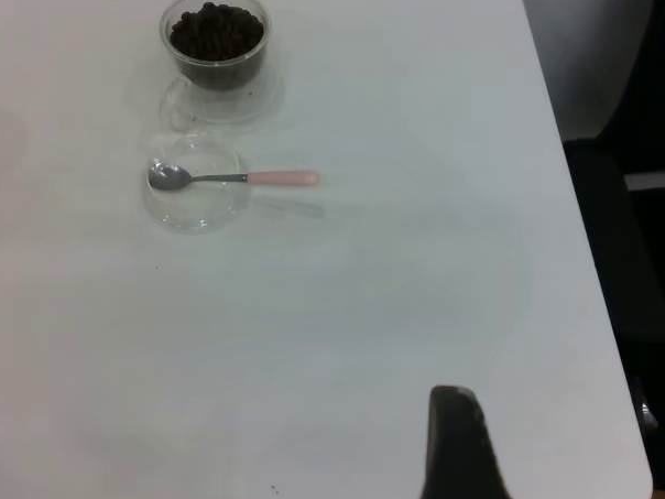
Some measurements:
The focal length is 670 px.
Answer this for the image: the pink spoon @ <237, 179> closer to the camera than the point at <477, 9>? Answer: yes
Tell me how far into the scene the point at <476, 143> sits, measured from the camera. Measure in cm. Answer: around 57.6 cm
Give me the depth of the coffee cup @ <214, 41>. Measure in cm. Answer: around 54.8 cm
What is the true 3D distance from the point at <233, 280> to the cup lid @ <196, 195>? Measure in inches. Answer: around 3.2 in
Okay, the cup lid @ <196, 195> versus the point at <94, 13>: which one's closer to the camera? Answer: the cup lid @ <196, 195>
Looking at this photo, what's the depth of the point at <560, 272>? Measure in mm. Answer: around 521 mm
